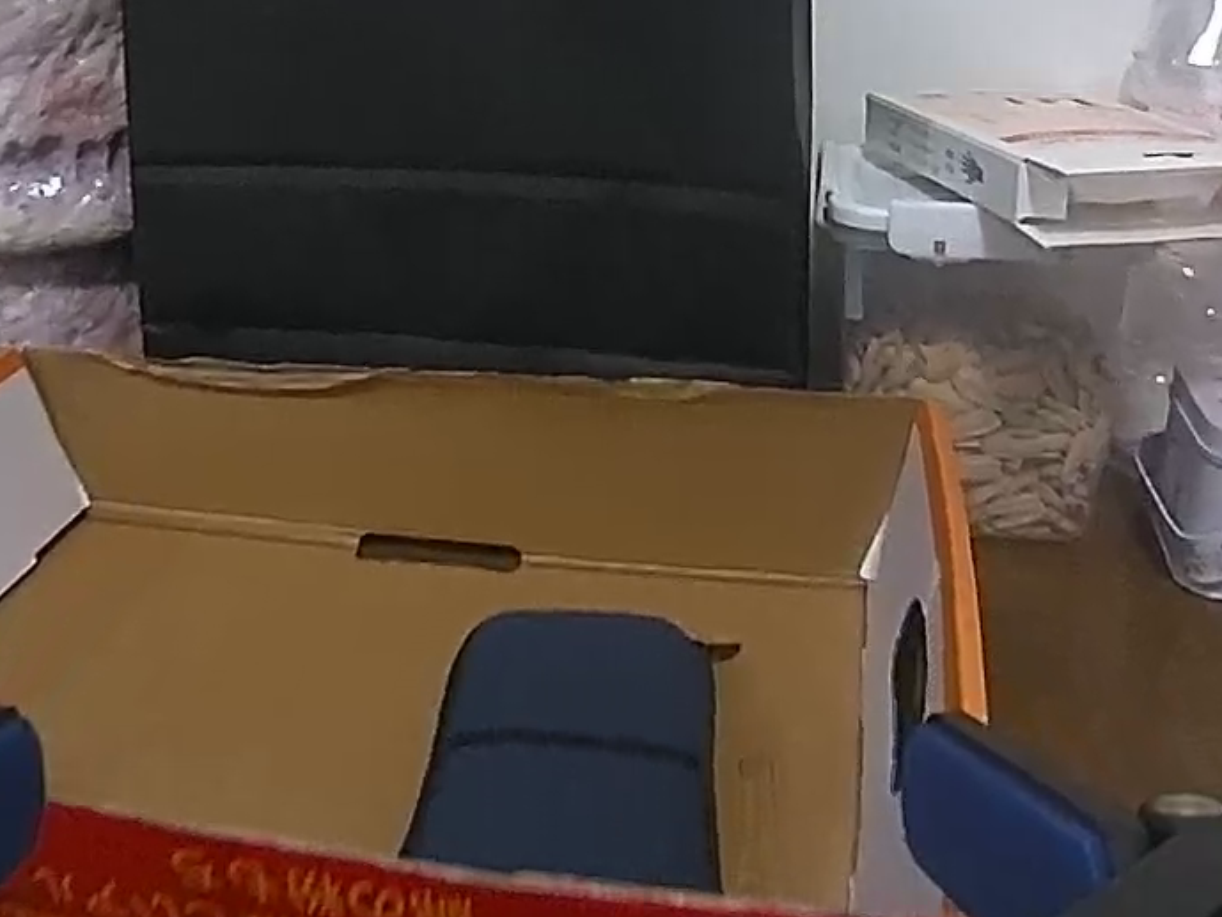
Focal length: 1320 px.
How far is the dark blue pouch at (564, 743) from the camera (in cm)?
32.2
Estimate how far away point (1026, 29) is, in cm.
47.8
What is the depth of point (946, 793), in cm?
11.8
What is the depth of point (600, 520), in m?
0.436
